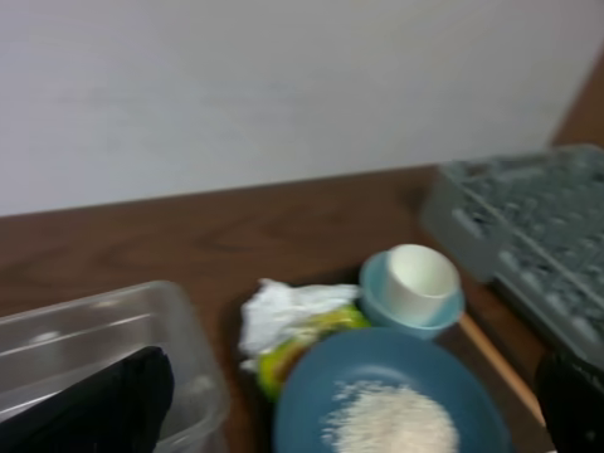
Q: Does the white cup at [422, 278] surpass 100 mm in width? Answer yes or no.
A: no
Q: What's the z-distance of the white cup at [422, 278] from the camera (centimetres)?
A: 45.6
